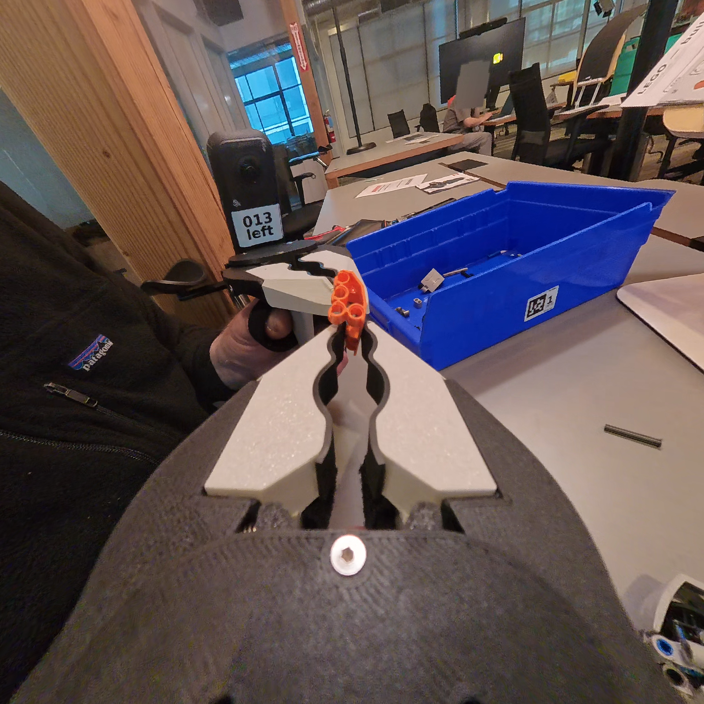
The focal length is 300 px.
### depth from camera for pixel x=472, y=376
30.3 centimeters

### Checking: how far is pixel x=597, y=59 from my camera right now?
207.6 centimeters

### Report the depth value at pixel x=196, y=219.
54.9 centimeters

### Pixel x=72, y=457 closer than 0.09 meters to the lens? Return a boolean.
False

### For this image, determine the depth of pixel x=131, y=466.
21.8 centimeters

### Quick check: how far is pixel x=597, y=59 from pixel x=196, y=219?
310.8 centimeters

